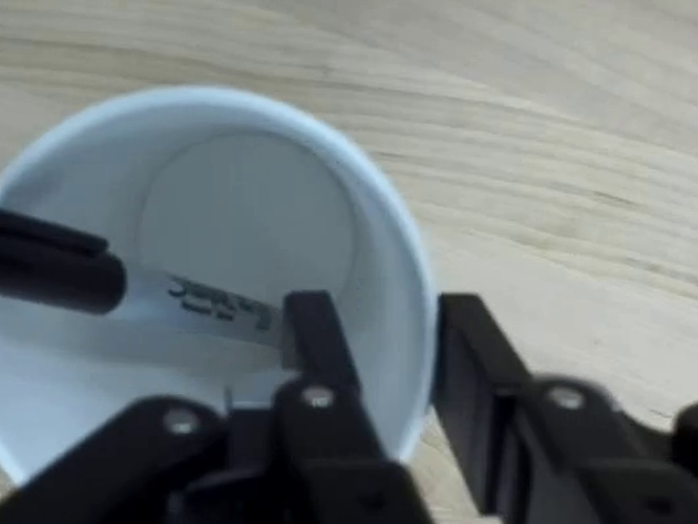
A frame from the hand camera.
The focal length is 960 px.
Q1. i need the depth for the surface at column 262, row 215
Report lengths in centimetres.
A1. 26.9 cm

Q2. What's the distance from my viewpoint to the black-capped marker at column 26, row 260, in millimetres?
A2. 160 mm

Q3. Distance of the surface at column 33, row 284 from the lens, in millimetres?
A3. 162 mm

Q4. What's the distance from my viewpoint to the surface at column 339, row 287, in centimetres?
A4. 27.3 cm

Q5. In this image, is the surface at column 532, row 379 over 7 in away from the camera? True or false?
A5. false

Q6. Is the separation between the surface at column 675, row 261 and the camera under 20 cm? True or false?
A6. false

